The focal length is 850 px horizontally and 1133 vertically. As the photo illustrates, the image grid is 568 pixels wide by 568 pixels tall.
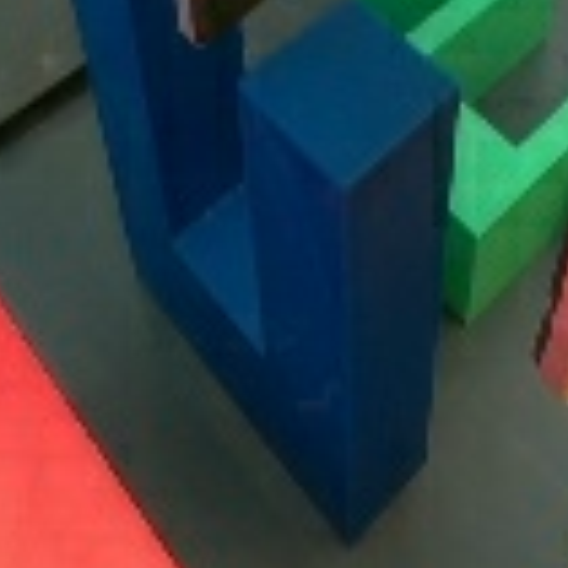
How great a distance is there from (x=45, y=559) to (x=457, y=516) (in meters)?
0.109

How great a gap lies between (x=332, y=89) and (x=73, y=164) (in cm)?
16.4

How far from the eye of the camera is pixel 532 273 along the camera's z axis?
0.863 ft

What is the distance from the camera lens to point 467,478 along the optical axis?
0.753 ft

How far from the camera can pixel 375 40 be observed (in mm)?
165

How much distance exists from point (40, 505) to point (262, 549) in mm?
70

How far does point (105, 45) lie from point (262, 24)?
0.435ft

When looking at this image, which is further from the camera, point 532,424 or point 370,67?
point 532,424

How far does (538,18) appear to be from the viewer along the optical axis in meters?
0.308

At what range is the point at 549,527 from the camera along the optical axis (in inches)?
8.67

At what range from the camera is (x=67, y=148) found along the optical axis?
1.001ft

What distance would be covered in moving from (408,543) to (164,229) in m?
0.091

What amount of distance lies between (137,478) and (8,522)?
0.068 metres

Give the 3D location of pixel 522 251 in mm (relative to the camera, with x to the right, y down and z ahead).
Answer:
(73, -7, 257)

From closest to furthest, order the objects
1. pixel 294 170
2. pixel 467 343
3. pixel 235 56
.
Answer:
pixel 294 170 < pixel 235 56 < pixel 467 343

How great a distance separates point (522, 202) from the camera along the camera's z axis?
9.55 inches

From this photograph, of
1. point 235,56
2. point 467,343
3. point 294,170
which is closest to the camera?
point 294,170

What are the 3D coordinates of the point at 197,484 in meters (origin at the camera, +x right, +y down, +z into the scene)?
(-0.024, 0.042, 0.235)

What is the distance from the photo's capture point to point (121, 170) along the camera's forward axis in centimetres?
23.9

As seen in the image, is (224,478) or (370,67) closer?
(370,67)

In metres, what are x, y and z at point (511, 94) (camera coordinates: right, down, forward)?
(0.083, -0.051, 0.305)

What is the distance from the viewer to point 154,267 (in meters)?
0.254

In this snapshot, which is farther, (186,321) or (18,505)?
(186,321)
